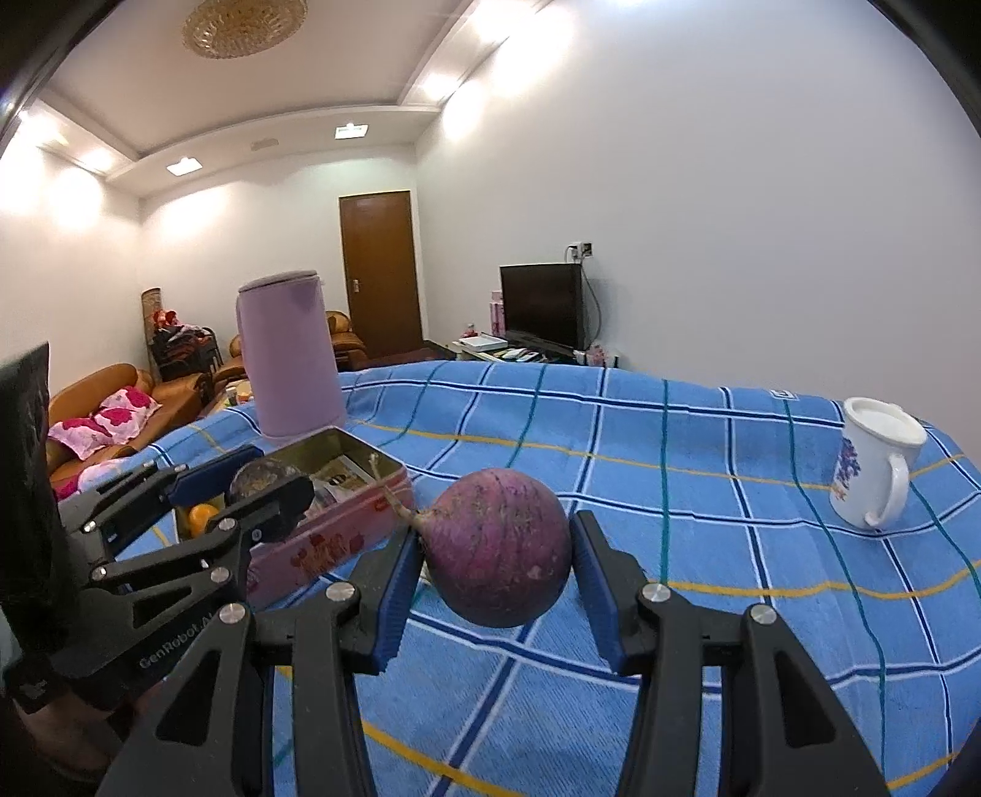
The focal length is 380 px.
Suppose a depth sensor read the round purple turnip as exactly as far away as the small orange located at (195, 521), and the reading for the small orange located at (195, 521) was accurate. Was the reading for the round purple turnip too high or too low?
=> too high
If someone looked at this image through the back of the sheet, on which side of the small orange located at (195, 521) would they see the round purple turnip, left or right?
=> left
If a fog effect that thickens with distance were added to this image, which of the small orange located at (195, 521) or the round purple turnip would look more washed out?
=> the small orange
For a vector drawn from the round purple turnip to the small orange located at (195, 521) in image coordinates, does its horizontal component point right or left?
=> left
